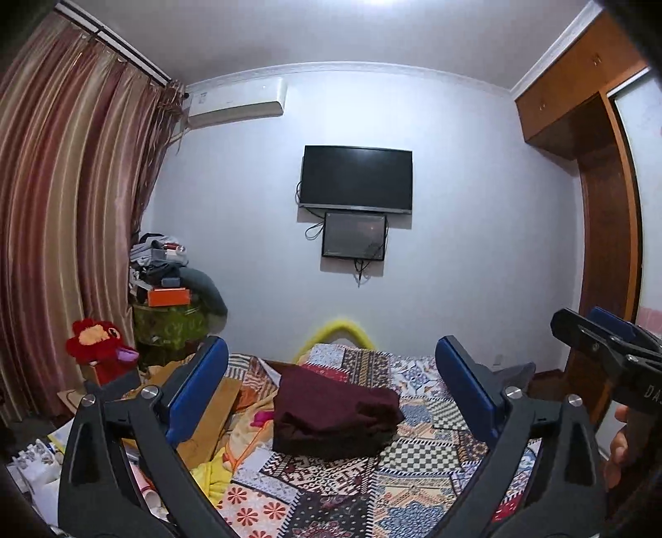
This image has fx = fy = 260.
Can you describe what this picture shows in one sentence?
A bedroom seen past dark gripper jaws with blue pads, with a folded maroon cloth on a patchwork-covered bed, striped curtains on the left and dark screens on the far wall.
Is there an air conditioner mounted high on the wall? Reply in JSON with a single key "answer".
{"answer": "yes"}
is the dark maroon garment at pixel x=335, y=414 behind the point at pixel x=170, y=290 depth-wise
no
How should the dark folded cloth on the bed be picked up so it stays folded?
Support it from underneath and keep it level.
